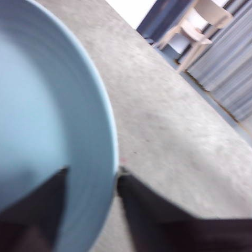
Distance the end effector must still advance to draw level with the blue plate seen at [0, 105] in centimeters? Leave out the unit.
5.0

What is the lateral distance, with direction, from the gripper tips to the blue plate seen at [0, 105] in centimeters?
6.6 to the left

